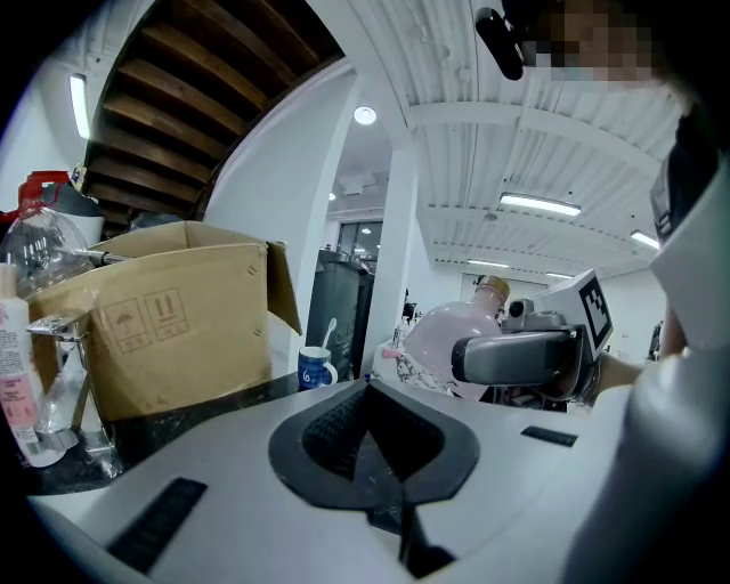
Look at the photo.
Let me know the depth of the point at column 513, row 349.
Answer:
approximately 72 millimeters
how far away is the bottle @ column 439, row 337 from the camera in this shot
Answer:
approximately 120 millimeters
The bottle @ column 439, row 337 from the point at column 372, row 149, distance?
Answer:
approximately 3376 millimeters
Let me know the depth of the point at column 261, row 388.
Answer:
approximately 320 millimeters
Depth reading at the point at column 318, row 171?
Answer:
approximately 697 millimeters
